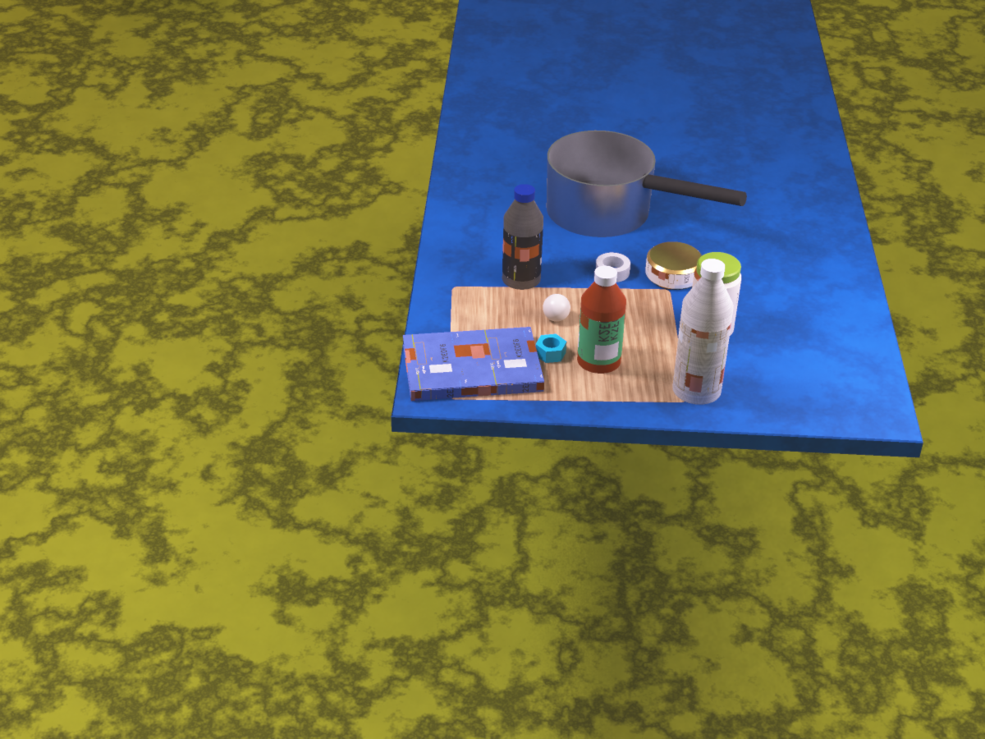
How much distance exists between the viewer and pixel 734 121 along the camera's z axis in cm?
267.8

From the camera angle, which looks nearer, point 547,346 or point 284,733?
point 547,346

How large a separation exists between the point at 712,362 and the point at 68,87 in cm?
276.8

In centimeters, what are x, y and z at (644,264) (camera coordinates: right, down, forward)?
(23.3, -16.0, 232.5)

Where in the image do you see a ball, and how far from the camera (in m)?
[556, 307], 2.179 m

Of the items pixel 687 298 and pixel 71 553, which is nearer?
pixel 687 298

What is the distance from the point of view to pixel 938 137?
4107mm

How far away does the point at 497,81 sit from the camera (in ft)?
9.107

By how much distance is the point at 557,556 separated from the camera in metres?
2.851

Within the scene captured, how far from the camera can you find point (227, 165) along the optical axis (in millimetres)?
3925

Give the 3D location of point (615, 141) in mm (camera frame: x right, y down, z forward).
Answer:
(198, -368, 2457)

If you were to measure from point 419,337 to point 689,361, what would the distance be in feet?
1.257

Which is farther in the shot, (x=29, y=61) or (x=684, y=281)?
(x=29, y=61)

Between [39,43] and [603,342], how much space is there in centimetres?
292.4

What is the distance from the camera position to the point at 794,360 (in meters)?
2.147

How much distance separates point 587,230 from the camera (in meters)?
2.377

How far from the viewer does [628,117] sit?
2680mm

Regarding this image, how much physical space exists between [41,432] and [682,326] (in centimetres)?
160.7
